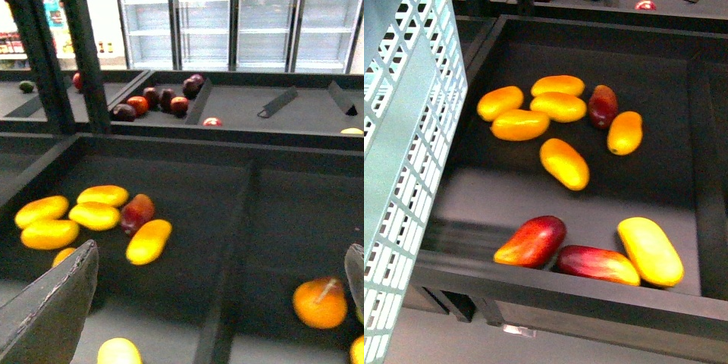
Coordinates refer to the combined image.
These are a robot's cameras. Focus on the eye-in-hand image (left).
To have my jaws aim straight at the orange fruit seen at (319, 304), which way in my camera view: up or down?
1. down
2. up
1
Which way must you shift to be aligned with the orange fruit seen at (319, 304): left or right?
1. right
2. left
1
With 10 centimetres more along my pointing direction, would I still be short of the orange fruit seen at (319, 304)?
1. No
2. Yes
2
